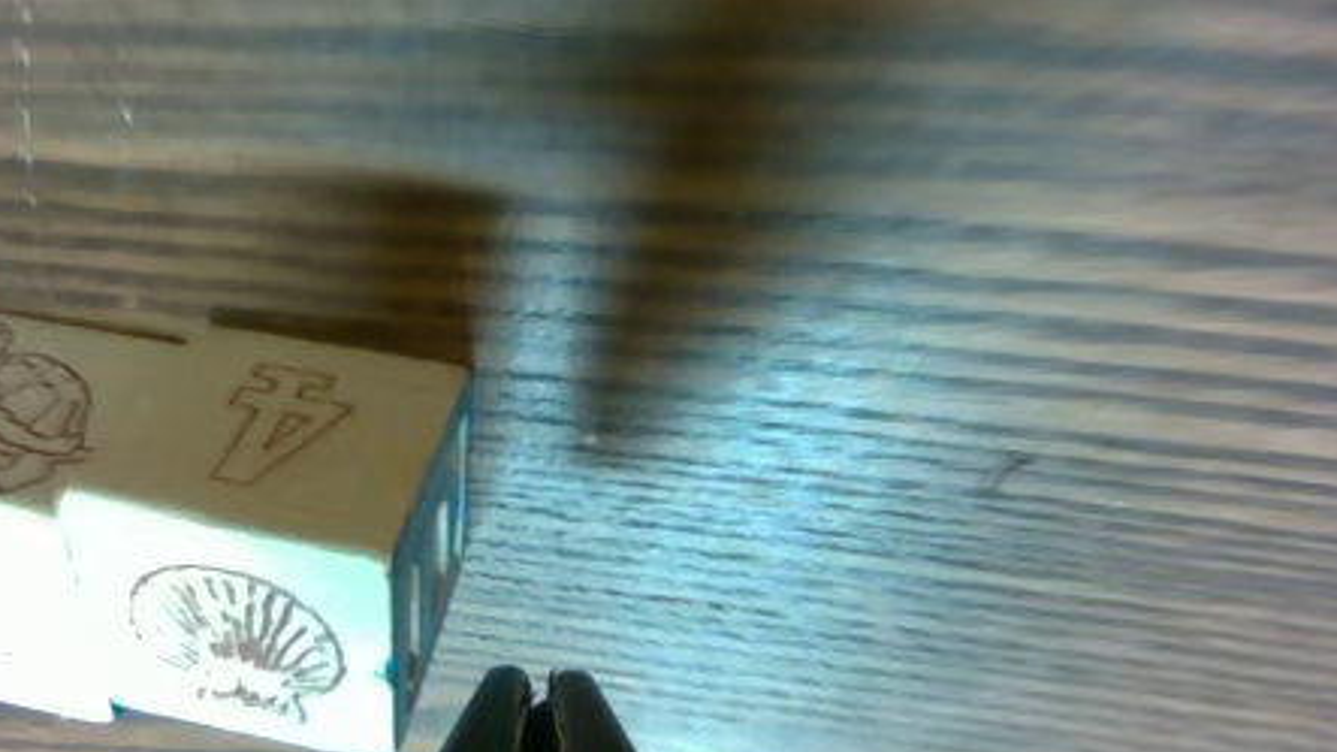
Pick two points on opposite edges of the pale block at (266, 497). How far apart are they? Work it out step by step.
True size ≈ 4.0 cm
Edge pixels: (225, 725), (295, 339)
Size in the image = √((295 - 225)² + (725 - 339)²) = 392 px
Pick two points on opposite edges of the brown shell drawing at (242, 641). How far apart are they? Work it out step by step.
True size ≈ 2.1 cm
Edge pixels: (130, 613), (343, 666)
Size in the image = √((343 - 130)² + (666 - 613)²) = 219 px
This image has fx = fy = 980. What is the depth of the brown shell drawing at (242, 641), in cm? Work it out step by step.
Depth = focal length · true size / size in the image = 980 · 2.1 / 219 = 9.4 cm
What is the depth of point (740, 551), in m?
0.113
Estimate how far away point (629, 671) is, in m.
0.128
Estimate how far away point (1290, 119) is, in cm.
7.8
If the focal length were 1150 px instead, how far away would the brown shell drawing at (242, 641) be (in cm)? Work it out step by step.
Depth = focal length · true size / size in the image = 1150 · 2.1 / 219 = 11.0 cm
